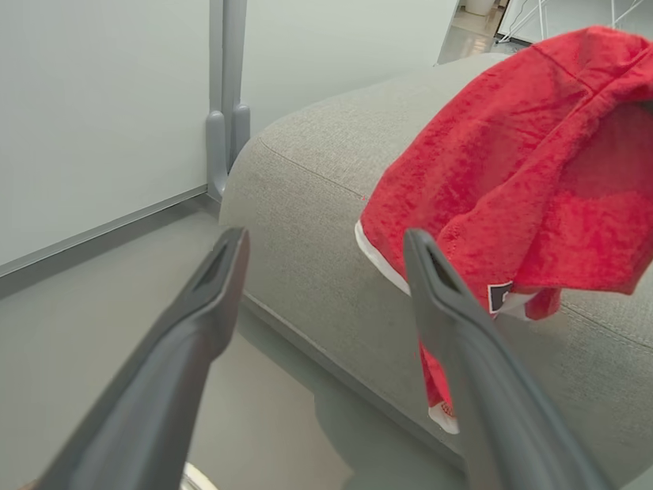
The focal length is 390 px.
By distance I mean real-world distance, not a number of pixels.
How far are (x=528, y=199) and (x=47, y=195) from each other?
0.63 meters

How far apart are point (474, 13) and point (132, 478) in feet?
17.80

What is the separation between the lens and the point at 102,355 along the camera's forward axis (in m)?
0.56

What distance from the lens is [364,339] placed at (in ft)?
1.48

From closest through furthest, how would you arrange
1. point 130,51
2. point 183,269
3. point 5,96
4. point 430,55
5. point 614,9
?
point 5,96 < point 130,51 < point 183,269 < point 430,55 < point 614,9

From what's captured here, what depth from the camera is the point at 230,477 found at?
480 mm

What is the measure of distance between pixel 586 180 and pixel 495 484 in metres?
0.23

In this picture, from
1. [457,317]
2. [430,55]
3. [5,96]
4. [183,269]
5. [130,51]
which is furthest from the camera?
[430,55]

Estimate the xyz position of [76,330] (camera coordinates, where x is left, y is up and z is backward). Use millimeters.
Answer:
(383, -131, -581)

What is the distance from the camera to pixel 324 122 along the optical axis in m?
0.49

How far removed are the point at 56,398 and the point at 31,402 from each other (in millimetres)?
30

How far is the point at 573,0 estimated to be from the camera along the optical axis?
3089mm

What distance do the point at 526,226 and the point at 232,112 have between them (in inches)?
26.25

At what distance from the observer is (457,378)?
0.255 feet

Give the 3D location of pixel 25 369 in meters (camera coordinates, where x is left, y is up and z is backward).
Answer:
(0.417, -0.173, -0.520)

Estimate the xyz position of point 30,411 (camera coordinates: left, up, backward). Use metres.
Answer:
(0.379, -0.214, -0.483)

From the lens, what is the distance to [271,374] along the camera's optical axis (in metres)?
0.59

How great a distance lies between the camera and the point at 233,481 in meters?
0.48

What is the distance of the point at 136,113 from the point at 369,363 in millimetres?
521

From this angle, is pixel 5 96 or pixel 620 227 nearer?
pixel 620 227

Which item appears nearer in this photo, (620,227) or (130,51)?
(620,227)

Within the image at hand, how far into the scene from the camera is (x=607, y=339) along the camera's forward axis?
13.08 inches

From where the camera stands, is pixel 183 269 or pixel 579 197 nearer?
pixel 579 197
